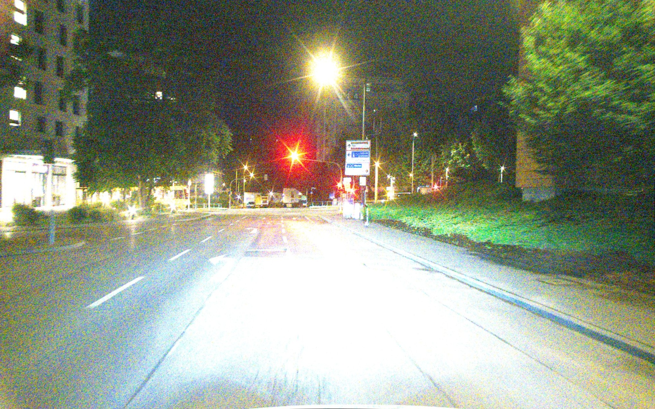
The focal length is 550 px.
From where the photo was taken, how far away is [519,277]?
11.1 m

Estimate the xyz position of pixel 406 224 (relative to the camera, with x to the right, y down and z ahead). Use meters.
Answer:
(3.88, 1.17, 29.16)

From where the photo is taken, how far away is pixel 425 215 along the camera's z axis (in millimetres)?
29545

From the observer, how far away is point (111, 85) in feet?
118

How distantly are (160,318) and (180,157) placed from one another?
3251 cm

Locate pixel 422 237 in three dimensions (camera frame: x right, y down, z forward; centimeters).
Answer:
(365, 139, 2241)

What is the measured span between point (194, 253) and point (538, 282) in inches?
351

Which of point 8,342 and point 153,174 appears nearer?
point 8,342

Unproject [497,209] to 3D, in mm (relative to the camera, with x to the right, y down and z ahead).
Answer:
(6639, 305, 22223)

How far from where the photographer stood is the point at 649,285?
31.9 ft

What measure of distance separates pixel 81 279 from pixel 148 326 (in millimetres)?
4246

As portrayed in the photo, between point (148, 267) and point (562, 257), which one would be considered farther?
point (562, 257)

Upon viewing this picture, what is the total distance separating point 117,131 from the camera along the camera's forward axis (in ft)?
118

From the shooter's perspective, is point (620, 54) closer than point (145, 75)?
Yes

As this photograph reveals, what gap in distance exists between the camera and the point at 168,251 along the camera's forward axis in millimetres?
15394

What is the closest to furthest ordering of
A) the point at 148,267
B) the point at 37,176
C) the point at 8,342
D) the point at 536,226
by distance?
the point at 8,342, the point at 148,267, the point at 536,226, the point at 37,176

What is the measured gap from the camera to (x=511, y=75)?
1240 centimetres

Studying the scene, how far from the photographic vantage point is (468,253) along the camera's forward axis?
16.0 meters

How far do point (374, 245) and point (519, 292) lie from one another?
10.1m

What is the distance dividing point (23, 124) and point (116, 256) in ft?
121

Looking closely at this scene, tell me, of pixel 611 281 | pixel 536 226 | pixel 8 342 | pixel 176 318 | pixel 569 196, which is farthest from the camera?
pixel 569 196

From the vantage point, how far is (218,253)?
15221mm

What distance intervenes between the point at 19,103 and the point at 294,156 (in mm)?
25273
